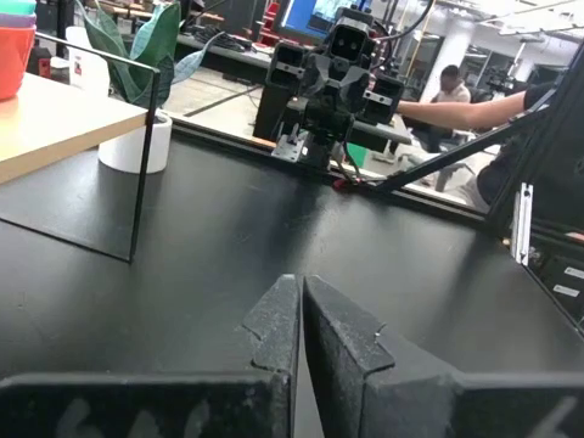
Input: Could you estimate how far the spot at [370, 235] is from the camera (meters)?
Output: Looks like 0.608 m.
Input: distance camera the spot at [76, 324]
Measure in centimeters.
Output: Close to 29.1 cm.
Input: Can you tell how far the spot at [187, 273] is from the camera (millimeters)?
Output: 392 mm.
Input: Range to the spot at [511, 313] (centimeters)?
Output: Looks like 51.8 cm.
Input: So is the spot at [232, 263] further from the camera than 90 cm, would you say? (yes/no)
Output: No
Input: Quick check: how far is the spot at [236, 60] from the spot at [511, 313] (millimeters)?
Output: roughly 1018 mm
